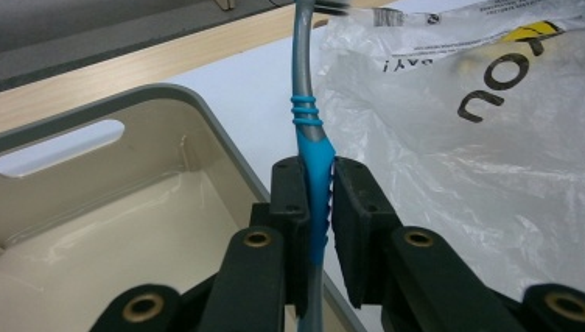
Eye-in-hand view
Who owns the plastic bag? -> Can't tell from the photo
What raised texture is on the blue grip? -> Ridges
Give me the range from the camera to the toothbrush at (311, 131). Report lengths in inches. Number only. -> 3.5
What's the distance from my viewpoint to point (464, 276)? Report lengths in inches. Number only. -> 2.3
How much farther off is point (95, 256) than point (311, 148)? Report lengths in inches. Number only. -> 6.5
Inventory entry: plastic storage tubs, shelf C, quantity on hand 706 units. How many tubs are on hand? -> There are 706 units on hand.
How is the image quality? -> A bit soft and grainy
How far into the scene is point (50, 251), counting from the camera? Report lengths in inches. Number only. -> 10.0
